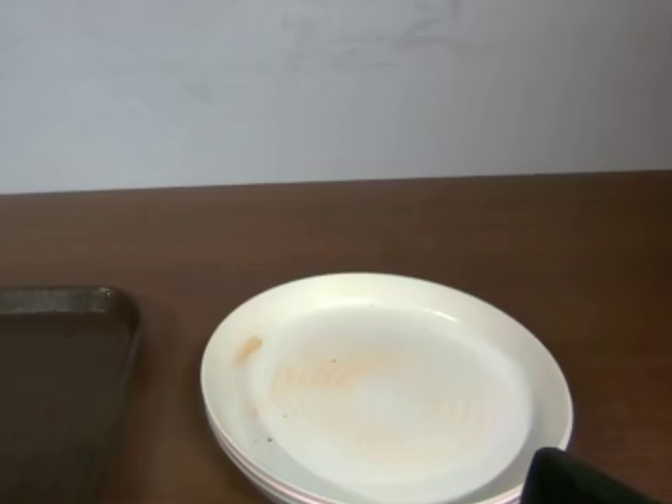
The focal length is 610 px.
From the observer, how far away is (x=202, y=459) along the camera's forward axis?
310 millimetres

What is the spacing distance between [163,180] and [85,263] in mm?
161

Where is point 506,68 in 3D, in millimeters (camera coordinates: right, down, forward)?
(150, -165, 587)

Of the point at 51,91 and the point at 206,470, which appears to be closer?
the point at 206,470

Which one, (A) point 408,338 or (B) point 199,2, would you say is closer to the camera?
(A) point 408,338

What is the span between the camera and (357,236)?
1.729 ft

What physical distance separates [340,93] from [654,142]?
299mm

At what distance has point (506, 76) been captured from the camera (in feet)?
1.938

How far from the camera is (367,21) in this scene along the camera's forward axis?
1.819 feet

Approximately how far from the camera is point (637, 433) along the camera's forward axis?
342mm

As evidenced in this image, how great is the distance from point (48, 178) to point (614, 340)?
52.5 cm

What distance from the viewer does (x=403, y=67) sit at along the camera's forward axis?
1.897 ft

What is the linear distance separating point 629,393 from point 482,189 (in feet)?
0.914

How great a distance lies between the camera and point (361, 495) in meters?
0.288

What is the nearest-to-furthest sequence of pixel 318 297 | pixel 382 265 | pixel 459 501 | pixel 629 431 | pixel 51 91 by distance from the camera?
pixel 459 501
pixel 629 431
pixel 318 297
pixel 382 265
pixel 51 91

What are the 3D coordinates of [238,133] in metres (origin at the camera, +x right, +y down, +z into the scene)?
(-0.097, -0.117, 0.597)

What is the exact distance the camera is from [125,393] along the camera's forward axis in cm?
34.3

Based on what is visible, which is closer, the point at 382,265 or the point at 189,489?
the point at 189,489

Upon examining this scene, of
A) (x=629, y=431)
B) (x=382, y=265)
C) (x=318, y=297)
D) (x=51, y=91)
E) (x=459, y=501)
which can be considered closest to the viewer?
(x=459, y=501)

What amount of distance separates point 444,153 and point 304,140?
5.37 inches

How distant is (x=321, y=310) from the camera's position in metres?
0.394

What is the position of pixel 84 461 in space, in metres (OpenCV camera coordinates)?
(-0.131, 0.110, 0.302)

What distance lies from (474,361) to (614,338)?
0.102 metres
